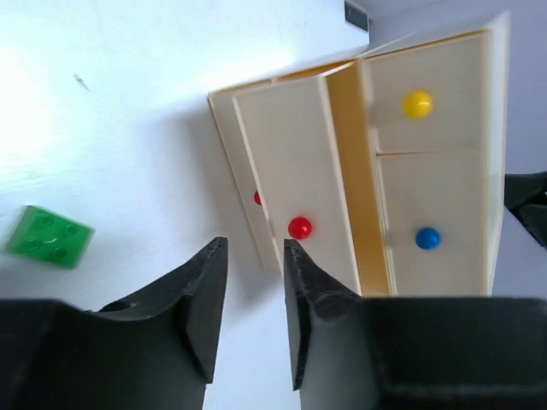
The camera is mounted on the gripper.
> Quick question: the red knob @ [301, 228] or the drawer @ [430, 190], which is closer to the gripper's fingertips?
red knob
> Which is closer to the robot gripper's fingertips: the blue knob @ [428, 238], or the smaller green lego @ [46, 237]?
smaller green lego
> Moving the red knob @ [301, 228] horizontally to reach the yellow knob @ [419, 102]: right or left?
right
> Picture the gripper moving 5.6 cm forward the way it points: would its fingertips end up short of the yellow knob @ [419, 102]? Write 1 for yes and 0 for no.
1
